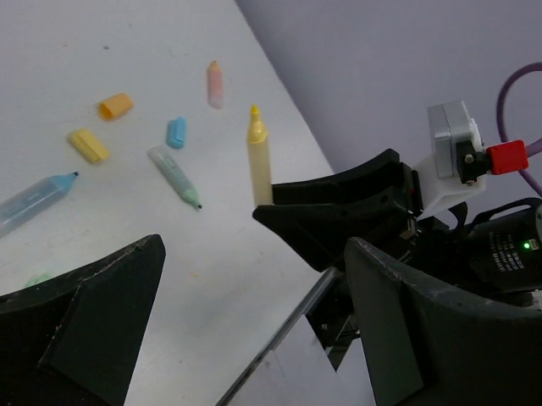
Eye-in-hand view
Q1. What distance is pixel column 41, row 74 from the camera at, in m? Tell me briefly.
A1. 0.389 m from the camera.

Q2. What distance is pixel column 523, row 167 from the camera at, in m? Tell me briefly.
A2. 0.197 m from the camera.

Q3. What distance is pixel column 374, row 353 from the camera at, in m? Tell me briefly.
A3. 0.110 m from the camera.

